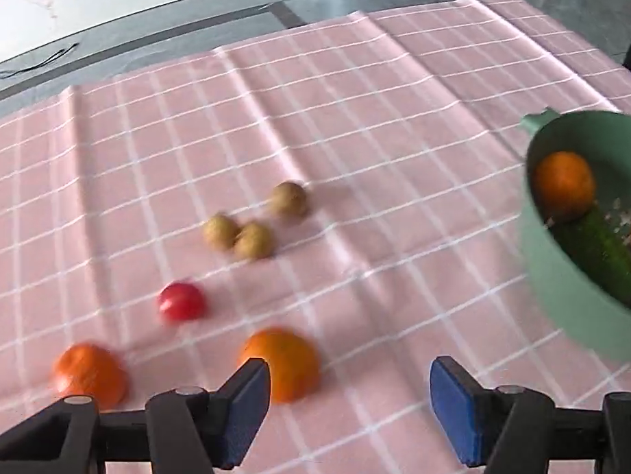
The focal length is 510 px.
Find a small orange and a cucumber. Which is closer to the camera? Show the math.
Small orange: pixel (291, 357), depth ~ 26.8 cm
Cucumber: pixel (592, 245), depth ~ 30.4 cm
Comparison: 26.8 < 30.4
Closer: small orange
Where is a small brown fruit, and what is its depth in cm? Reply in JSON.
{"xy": [257, 239], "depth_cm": 33.7}
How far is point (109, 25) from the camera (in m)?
1.41
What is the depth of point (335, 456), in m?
0.27
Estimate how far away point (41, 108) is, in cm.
46.3
